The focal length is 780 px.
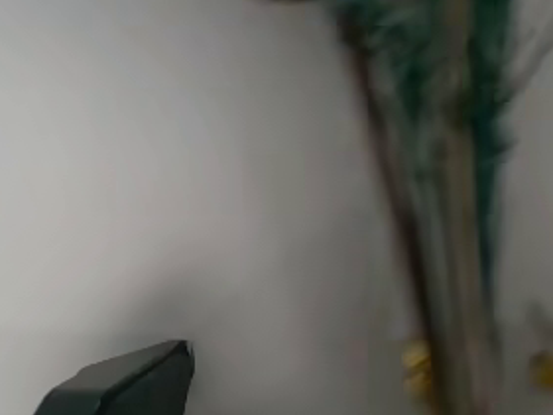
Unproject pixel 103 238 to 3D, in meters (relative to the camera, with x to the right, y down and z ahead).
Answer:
(-0.026, 0.005, 0.123)

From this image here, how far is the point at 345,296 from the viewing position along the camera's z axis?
11.4 cm

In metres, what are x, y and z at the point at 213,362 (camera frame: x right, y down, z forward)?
(-0.009, 0.023, 0.115)

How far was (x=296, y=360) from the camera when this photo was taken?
0.371 ft

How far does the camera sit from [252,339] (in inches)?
4.53

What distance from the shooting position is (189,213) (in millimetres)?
122

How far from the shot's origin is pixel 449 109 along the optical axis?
9.3 cm

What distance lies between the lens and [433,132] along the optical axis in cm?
9.5

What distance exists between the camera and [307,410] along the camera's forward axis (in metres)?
0.111

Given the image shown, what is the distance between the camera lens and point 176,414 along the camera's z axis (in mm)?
100

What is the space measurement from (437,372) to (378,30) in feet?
0.151

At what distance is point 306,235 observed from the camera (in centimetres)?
11.7

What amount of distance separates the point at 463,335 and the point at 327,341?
0.91 inches

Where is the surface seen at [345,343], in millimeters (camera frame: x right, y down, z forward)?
(10, 20, 113)
